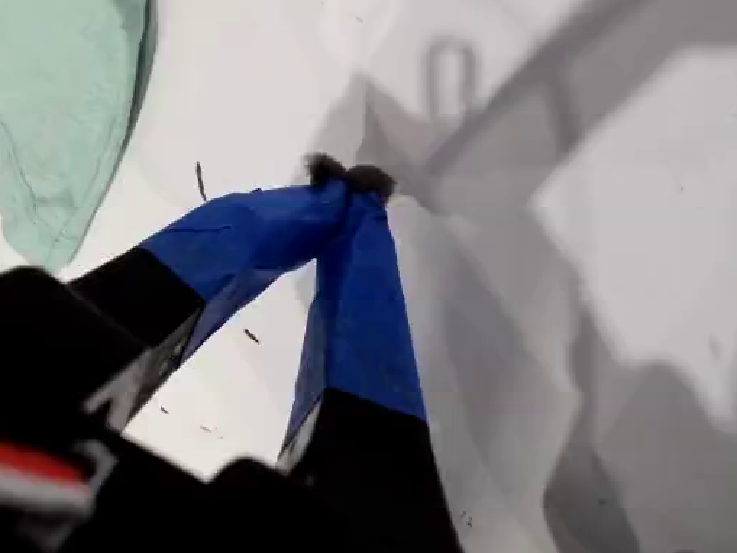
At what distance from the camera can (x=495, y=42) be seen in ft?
0.500

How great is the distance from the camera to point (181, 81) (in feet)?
0.678

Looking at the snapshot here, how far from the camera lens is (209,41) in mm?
195

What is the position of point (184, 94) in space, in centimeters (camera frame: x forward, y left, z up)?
(20.8, 5.5, 5.4)

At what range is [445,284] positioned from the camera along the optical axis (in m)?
0.189

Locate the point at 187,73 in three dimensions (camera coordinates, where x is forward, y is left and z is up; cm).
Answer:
(20.4, 5.3, 6.0)

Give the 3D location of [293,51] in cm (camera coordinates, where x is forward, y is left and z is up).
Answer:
(18.0, 1.9, 5.8)

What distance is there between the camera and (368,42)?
0.549 feet

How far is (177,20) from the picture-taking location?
0.651 feet

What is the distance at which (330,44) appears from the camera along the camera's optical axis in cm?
17.3

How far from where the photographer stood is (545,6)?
145 millimetres

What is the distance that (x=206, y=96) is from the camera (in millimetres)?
203
